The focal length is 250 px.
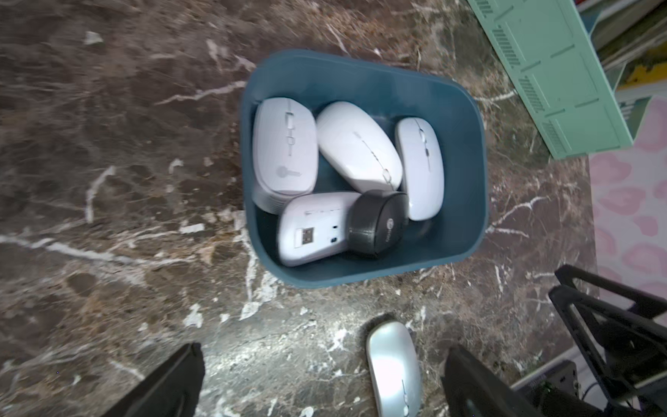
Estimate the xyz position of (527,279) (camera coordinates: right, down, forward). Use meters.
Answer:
(0.304, 0.104, 0.412)

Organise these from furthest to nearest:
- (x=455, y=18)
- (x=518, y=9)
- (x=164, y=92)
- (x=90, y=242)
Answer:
(x=455, y=18)
(x=518, y=9)
(x=164, y=92)
(x=90, y=242)

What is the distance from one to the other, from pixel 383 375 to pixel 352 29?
0.349m

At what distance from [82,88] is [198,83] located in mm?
80

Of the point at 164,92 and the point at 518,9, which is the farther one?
the point at 518,9

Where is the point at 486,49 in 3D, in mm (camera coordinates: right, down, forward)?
(221, -216, 383)

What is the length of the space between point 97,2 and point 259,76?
14.2 centimetres

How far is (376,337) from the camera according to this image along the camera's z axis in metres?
0.270

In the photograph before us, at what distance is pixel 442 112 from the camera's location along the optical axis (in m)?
0.292

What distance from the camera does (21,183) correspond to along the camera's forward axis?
0.538 ft

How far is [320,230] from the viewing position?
0.703ft

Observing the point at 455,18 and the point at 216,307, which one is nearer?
the point at 216,307

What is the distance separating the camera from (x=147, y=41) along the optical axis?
7.89 inches

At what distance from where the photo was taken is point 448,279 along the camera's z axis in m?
0.337

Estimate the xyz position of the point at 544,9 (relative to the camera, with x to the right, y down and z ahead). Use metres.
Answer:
(0.249, -0.220, 0.316)

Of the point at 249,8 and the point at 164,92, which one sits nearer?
the point at 164,92

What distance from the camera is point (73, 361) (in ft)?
0.563

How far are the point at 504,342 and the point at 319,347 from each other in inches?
11.79

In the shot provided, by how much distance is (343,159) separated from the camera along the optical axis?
9.54 inches

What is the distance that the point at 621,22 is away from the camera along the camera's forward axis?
36.7cm

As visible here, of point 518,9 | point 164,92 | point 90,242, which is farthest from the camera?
point 518,9

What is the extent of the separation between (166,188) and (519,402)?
0.237m

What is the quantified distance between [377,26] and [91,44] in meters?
0.274
